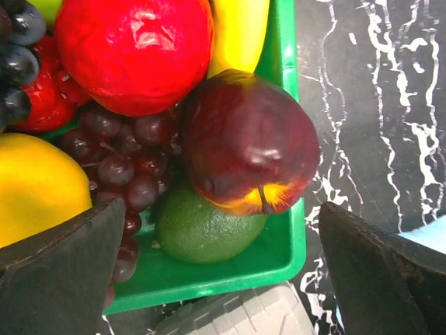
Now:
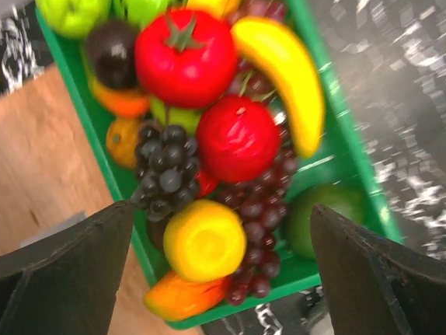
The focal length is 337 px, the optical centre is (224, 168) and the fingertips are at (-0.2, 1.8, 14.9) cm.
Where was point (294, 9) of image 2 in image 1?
out of view
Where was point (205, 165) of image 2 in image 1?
[55, 80]
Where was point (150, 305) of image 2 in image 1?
out of view
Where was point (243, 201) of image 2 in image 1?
[105, 157]
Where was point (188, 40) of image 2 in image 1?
out of view
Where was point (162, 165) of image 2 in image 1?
out of view
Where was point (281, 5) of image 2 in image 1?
out of view
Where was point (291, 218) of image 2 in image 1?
[169, 199]
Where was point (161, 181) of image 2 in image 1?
out of view
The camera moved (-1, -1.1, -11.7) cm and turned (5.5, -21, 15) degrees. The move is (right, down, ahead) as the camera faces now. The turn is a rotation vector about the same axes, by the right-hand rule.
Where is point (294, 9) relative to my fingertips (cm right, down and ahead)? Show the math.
In image 1: out of view, so can't triangulate
Depth ≈ 30.3 cm
Right of the camera = (x - centre x) * depth / focal length = (294 - 224) * 30.3 / 337 = 6.3 cm
Down from the camera = (y - centre y) * depth / focal length = (9 - 168) * 30.3 / 337 = -14.3 cm
From the fingertips = (right, down, depth) - fingertips = (6.3, -14.3, 30.3) - (-0.2, 1.8, 14.9) = (6.5, -16.1, 15.4) cm
Would closing now pinch that exact spot? no
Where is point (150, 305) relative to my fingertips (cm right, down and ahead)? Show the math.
In image 1: out of view, so can't triangulate
Depth ≈ 31.2 cm
Right of the camera = (x - centre x) * depth / focal length = (150 - 224) * 31.2 / 337 = -6.9 cm
Down from the camera = (y - centre y) * depth / focal length = (305 - 168) * 31.2 / 337 = 12.7 cm
From the fingertips = (right, down, depth) - fingertips = (-6.9, 12.7, 31.2) - (-0.2, 1.8, 14.9) = (-6.7, 10.9, 16.3) cm
Would closing now pinch that exact spot? no
